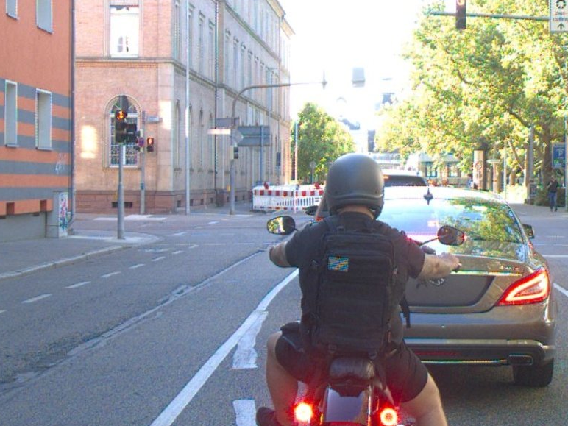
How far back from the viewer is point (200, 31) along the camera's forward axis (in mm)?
57092

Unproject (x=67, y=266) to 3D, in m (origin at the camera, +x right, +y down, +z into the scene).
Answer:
(-3.90, 0.92, 22.16)

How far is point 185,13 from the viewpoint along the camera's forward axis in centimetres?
5196

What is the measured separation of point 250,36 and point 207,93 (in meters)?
14.8

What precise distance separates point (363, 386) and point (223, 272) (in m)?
15.9

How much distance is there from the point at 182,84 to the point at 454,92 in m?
28.5

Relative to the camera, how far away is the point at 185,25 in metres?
51.8

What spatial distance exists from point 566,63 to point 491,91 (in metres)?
10.2

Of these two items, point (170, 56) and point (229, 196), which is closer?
point (170, 56)

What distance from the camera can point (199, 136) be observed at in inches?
2193

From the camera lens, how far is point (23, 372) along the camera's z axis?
393 inches

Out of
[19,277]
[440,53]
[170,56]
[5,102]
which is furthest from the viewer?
[440,53]

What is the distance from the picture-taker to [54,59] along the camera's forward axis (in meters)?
30.3

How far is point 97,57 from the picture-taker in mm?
49088

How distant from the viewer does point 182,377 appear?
9539 mm

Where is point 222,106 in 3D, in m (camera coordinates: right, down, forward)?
(-3.09, -5.20, 61.13)

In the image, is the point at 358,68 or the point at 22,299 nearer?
the point at 22,299

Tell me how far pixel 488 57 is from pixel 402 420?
216 feet

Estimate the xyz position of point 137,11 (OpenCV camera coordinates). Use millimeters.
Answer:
(-5947, -7881, 49435)

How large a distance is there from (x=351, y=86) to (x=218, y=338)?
40719 millimetres

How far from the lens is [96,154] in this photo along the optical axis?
49182 mm

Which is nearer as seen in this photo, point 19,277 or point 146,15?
point 19,277

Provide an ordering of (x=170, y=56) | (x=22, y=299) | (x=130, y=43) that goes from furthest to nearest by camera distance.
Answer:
(x=130, y=43) → (x=170, y=56) → (x=22, y=299)
